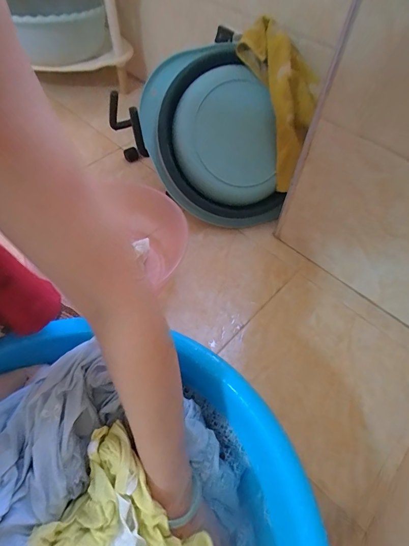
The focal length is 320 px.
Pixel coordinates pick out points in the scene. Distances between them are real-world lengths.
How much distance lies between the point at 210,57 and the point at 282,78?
18.8 centimetres

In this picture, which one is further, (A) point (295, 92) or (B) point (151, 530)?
(A) point (295, 92)

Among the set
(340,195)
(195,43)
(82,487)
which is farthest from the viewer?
(195,43)

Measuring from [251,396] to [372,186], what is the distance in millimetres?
363

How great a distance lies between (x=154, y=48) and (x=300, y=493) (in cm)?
105.8

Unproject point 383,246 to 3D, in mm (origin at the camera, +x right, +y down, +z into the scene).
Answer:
(308, -46, 547)

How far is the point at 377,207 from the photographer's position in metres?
0.507

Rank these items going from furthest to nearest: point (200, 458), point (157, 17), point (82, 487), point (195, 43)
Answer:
point (157, 17) → point (195, 43) → point (200, 458) → point (82, 487)

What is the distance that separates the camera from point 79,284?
0.243 metres

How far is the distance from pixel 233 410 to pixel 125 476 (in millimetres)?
138

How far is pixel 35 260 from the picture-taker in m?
0.234

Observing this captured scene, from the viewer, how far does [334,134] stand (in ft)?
1.560

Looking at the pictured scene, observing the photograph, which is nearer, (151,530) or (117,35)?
(151,530)

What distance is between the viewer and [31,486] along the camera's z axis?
11.51 inches

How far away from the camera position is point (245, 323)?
1.981ft

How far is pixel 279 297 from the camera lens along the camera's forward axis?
63.7cm

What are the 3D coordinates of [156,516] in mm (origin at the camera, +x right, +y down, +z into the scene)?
(-45, 231, 302)

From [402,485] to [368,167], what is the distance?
0.451 m

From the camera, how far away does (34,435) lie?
0.295 metres

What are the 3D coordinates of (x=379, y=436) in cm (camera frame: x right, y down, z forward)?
(27.5, 25.7, 50.1)

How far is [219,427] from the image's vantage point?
0.410 m

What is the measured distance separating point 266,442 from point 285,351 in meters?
0.237

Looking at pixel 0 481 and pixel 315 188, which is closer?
pixel 0 481
